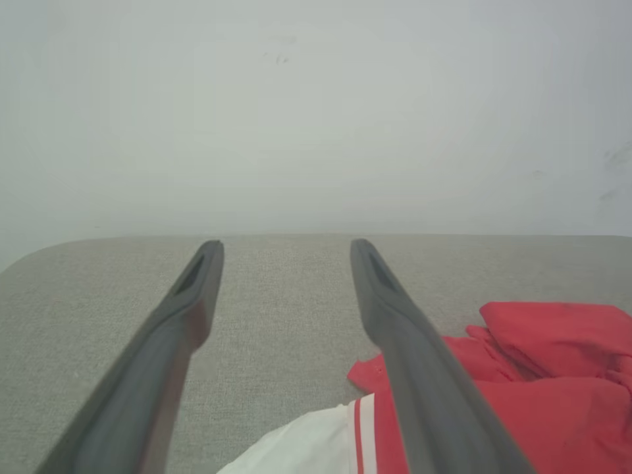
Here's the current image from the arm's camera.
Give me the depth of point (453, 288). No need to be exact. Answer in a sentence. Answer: The estimated depth of point (453, 288) from the camera is 15 in.
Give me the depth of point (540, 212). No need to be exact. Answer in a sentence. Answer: The estimated depth of point (540, 212) from the camera is 29 in.
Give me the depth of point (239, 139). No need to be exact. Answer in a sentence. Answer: The estimated depth of point (239, 139) from the camera is 23 in.
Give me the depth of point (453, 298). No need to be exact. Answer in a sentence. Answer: The estimated depth of point (453, 298) from the camera is 15 in.
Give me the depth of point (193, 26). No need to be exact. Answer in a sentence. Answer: The estimated depth of point (193, 26) from the camera is 19 in.
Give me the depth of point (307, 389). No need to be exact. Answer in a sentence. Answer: The estimated depth of point (307, 389) from the camera is 10 in.
